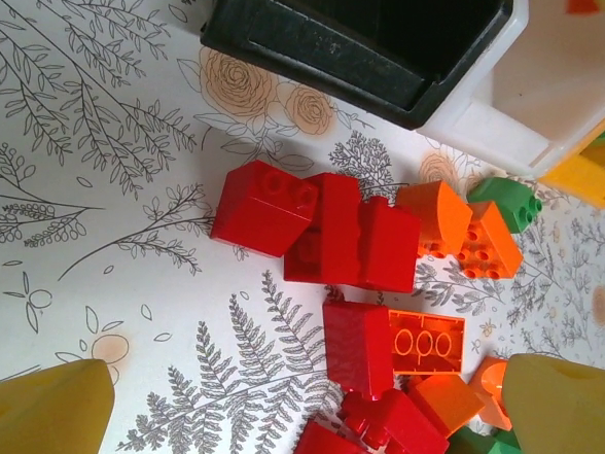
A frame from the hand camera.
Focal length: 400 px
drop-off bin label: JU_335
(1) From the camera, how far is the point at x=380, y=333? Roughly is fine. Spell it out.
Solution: eighteen centimetres
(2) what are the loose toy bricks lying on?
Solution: The bricks are lying on a white surface printed with flowers and leaves.
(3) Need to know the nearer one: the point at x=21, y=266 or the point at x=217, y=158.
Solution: the point at x=21, y=266
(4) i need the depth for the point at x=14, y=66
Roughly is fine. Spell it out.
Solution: fourteen centimetres
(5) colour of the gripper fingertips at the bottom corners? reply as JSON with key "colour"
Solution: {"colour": "yellow"}
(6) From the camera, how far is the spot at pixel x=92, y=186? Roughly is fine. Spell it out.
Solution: fifteen centimetres
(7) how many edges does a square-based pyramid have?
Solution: 8 edges
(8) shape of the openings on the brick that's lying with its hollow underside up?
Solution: round, like rings
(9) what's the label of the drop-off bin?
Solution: JU_335
